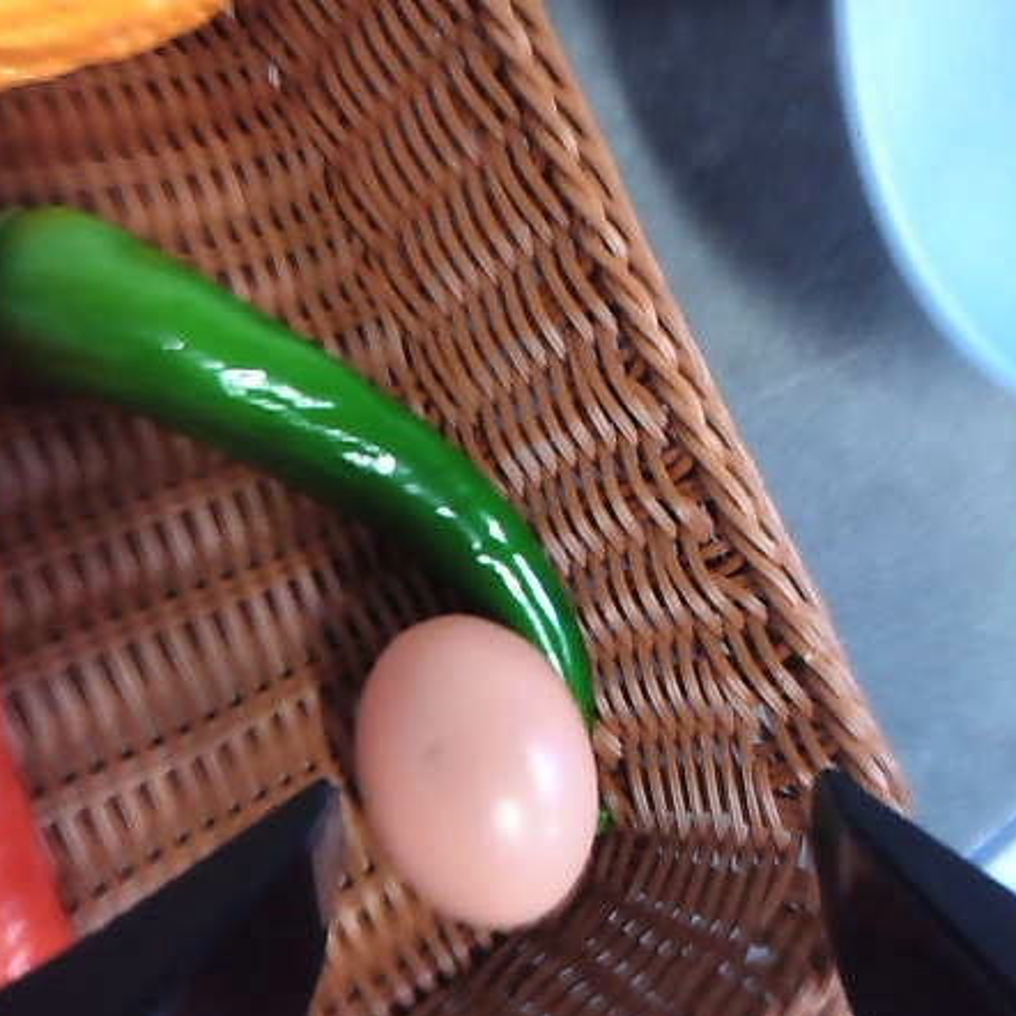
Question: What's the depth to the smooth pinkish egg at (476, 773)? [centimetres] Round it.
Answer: 18 centimetres.

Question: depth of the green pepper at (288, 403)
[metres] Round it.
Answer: 0.19 metres.

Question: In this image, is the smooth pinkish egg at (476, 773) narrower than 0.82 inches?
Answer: No.

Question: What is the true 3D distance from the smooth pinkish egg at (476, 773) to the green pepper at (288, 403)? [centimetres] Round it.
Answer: 8 centimetres.

